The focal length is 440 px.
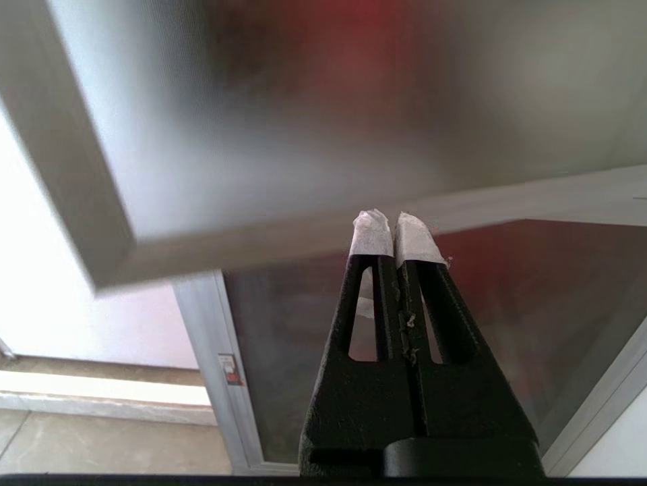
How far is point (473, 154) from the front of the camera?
367 millimetres

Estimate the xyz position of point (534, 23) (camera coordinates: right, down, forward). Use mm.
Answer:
(160, -167, 319)

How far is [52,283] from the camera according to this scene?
0.922 m

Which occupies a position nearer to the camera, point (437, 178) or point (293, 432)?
point (437, 178)

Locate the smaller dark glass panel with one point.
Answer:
[527,325]

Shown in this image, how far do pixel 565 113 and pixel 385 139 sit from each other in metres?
0.144

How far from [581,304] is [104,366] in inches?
42.07

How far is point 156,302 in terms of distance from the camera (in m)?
0.920

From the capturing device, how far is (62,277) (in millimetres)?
904

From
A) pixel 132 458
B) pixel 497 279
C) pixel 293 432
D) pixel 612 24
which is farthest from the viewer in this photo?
pixel 132 458

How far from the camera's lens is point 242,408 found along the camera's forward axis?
2.415 ft

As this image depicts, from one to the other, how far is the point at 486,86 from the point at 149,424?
46.47 inches

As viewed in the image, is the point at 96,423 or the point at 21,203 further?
the point at 96,423

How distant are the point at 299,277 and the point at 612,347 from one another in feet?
1.320

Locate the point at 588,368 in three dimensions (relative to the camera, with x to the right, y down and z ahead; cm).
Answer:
(35.2, 16.7, 55.3)

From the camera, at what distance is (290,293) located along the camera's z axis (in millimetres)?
538

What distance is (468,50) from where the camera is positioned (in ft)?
1.061

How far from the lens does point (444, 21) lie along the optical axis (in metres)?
0.331
